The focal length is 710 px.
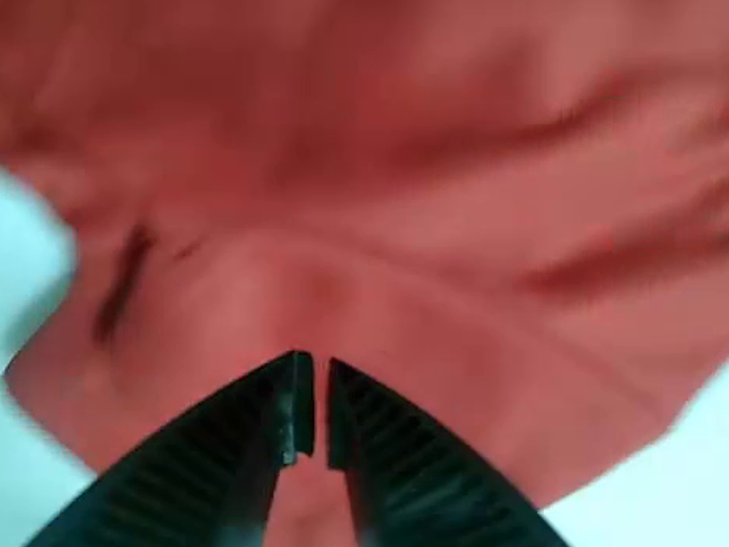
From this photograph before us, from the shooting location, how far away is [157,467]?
0.321 ft

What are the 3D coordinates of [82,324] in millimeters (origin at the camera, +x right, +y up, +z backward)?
(-71, -13, -177)

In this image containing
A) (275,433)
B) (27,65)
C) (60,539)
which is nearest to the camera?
(60,539)

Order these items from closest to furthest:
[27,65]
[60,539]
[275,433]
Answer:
[60,539] → [275,433] → [27,65]

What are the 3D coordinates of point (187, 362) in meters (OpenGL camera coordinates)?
(-0.045, -0.023, -0.181)

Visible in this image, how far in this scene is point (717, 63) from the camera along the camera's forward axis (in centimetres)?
16.5

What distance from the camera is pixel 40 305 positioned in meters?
0.175

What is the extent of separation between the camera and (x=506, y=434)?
192 millimetres

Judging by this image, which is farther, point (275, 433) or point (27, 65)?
point (27, 65)

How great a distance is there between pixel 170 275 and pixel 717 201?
0.135 m

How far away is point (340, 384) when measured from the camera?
122 millimetres

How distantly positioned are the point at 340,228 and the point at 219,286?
34mm

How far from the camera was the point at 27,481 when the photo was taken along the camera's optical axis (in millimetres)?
190

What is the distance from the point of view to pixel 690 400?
7.51 inches

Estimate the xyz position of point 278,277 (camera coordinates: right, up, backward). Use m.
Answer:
(-0.021, -0.001, -0.175)

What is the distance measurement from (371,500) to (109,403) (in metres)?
0.113

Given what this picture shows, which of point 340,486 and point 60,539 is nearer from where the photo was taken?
point 60,539

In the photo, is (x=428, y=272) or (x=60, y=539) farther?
(x=428, y=272)

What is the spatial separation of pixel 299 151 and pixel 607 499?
12.8 centimetres

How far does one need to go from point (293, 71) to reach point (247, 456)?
9.5cm

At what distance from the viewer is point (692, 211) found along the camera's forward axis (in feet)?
0.575

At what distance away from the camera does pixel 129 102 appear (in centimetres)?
16.3
